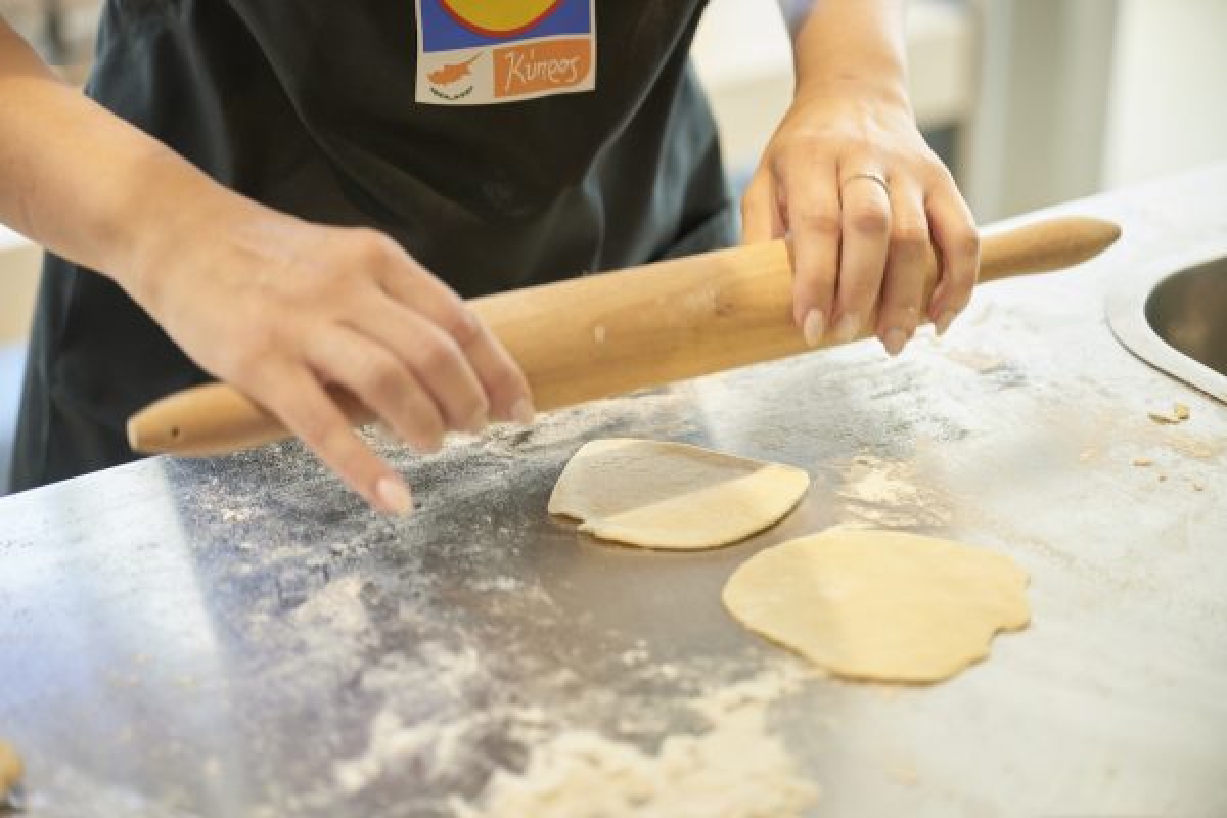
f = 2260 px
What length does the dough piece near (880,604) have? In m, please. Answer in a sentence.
Based on the photo, the length of the dough piece near (880,604) is estimated at 0.125 m.
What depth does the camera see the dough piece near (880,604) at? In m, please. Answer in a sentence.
The distance between the lens and the dough piece near (880,604) is 0.935 m.
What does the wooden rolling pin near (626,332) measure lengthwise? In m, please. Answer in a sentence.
Judging from the image, the wooden rolling pin near (626,332) is about 0.430 m long.
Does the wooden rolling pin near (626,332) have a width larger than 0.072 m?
Nope.
